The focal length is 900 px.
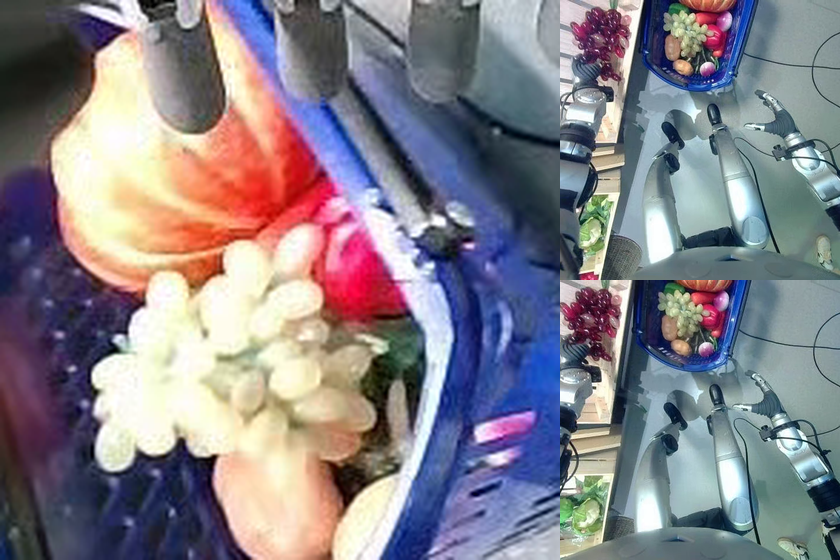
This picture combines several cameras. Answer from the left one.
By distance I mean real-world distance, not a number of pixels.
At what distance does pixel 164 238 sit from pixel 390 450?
0.599ft

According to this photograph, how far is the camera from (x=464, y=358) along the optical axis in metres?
0.295

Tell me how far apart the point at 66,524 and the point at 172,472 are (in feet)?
0.267

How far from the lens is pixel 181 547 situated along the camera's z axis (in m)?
0.519

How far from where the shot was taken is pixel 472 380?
0.971ft

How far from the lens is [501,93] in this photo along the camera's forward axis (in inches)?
27.45

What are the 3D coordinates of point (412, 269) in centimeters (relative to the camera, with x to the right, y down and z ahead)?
(4.5, -0.3, 30.5)

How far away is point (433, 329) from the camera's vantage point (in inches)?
11.94

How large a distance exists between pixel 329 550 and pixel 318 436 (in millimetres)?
78

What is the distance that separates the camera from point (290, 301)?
1.582ft

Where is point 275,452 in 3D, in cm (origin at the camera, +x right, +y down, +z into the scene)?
(-0.2, 9.0, 46.9)

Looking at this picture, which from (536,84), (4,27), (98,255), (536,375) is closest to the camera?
(4,27)

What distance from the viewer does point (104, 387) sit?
1.663ft

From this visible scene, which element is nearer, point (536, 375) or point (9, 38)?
point (9, 38)

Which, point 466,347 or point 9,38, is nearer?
point 9,38

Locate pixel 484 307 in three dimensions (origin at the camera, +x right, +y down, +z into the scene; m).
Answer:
(0.068, 0.009, 0.297)

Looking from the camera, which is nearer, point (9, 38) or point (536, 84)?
point (9, 38)

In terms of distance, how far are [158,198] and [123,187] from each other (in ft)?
0.067

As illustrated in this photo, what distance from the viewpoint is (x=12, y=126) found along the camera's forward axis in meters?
0.063

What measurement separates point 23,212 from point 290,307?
0.254 m

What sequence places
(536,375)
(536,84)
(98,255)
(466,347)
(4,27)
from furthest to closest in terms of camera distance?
(536,84), (98,255), (536,375), (466,347), (4,27)

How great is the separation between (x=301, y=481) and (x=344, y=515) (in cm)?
3.2

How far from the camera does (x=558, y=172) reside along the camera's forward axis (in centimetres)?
65.8
